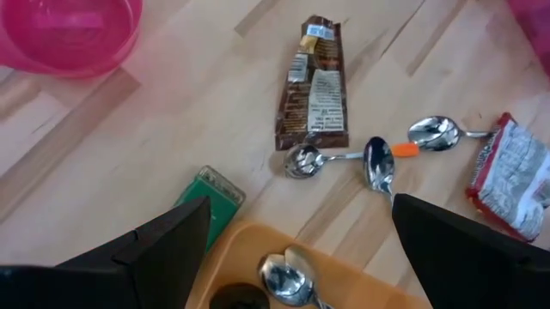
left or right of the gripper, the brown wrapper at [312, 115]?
That's right.
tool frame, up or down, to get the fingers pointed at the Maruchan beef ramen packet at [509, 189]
Go down.
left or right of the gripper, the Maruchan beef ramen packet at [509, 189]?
That's right.
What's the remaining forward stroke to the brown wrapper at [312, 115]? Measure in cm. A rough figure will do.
18 cm forward.
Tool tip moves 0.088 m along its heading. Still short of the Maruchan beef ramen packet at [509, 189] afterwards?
yes
